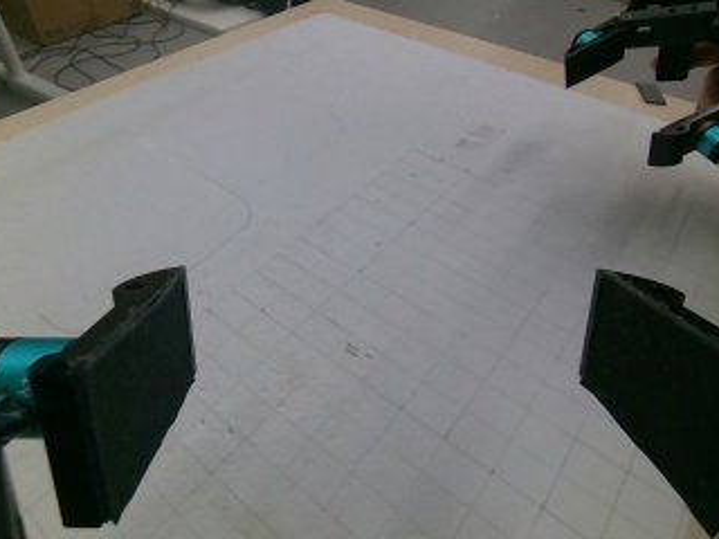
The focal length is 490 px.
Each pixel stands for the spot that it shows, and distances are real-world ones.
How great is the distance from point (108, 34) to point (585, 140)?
2.290m

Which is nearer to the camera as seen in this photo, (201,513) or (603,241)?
(201,513)

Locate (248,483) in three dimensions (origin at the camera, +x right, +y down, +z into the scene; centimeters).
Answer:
(-4.8, 9.3, 20.8)

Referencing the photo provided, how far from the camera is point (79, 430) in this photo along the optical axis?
6.0 cm

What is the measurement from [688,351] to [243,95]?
43.7 cm

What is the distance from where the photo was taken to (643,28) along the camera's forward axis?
0.986ft

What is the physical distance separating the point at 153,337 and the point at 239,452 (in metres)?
0.157

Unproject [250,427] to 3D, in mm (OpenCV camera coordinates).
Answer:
(-51, 74, 226)

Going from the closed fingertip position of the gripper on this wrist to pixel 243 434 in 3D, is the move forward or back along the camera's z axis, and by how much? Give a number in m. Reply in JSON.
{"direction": "forward", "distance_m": 0.109}

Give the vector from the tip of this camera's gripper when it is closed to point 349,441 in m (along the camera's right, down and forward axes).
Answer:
(-0.010, 0.072, 0.112)

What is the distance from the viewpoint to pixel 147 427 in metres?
0.075

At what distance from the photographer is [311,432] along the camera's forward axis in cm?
22.7

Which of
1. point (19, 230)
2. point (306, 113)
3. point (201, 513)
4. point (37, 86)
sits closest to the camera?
point (201, 513)

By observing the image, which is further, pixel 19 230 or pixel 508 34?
pixel 508 34

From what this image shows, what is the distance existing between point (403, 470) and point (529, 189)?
0.238 metres

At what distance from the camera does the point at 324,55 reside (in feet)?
1.693

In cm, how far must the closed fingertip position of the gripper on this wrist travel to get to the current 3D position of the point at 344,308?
16.6

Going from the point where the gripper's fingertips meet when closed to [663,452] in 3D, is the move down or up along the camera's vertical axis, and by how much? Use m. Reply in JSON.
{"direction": "down", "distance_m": 0.021}

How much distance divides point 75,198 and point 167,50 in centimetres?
196.0

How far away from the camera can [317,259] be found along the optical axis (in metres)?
0.305

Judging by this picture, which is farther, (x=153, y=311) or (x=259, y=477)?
(x=259, y=477)

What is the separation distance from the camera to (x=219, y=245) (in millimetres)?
307

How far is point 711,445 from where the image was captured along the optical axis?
0.069 meters

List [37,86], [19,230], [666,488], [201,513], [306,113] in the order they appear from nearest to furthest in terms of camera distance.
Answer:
[201,513]
[666,488]
[19,230]
[306,113]
[37,86]

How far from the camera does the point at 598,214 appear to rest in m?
0.354

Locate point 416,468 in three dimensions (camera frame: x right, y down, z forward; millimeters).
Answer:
(25, 89, 219)

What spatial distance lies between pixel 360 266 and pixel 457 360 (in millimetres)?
83
